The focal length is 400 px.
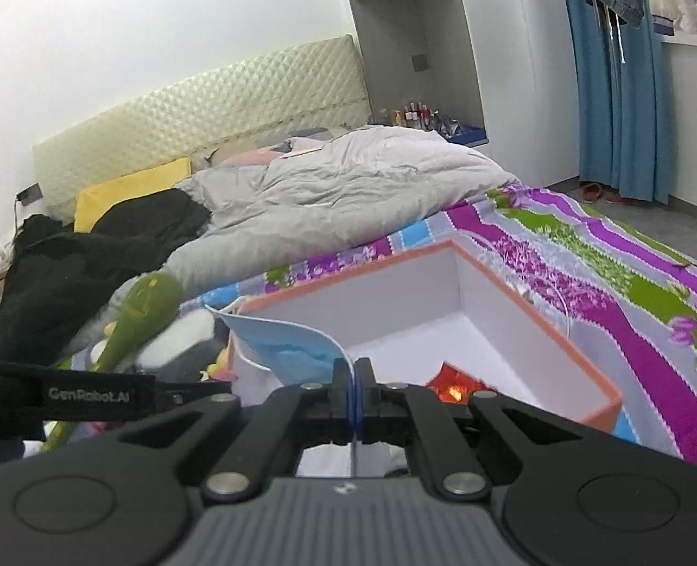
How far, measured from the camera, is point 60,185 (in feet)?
5.512

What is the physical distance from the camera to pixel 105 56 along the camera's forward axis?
1.568m

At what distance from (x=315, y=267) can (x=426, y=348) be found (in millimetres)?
324

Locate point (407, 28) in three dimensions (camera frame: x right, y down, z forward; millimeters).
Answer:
(326, -1397, 1889)

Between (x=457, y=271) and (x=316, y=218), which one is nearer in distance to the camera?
(x=457, y=271)

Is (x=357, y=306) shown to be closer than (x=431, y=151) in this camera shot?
Yes

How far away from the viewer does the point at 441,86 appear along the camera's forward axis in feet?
6.529

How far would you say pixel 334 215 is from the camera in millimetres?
830

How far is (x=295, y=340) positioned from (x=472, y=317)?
43.1 cm

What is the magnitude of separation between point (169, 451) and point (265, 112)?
2047 millimetres

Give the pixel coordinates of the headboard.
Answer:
(200, 119)

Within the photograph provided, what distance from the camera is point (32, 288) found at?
2.133ft

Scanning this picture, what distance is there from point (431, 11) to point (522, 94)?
646mm

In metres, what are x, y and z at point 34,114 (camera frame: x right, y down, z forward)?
(-1.698, -0.893, 1.544)

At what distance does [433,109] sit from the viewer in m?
2.101

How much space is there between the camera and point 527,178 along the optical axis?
2023mm

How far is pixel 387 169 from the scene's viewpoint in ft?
3.577

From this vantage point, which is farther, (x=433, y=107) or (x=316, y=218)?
(x=433, y=107)
